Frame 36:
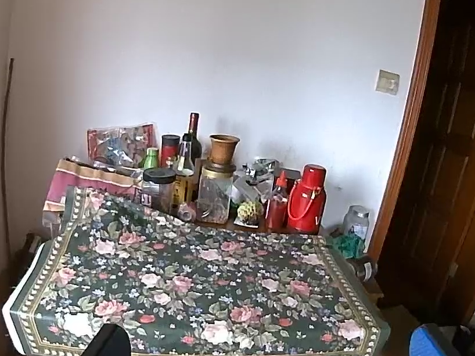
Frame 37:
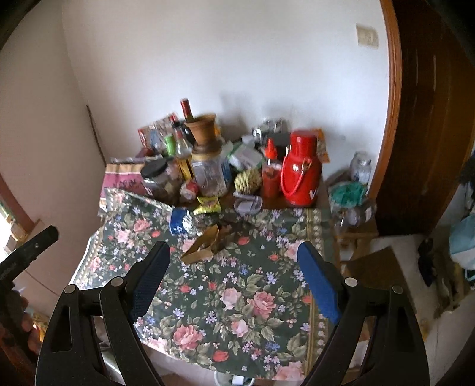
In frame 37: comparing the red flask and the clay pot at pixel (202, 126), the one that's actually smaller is the clay pot.
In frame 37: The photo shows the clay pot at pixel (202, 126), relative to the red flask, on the left.
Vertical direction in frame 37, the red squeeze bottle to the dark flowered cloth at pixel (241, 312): down.
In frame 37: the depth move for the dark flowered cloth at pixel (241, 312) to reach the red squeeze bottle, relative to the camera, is farther
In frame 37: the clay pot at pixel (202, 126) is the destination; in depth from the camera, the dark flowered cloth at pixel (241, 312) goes farther
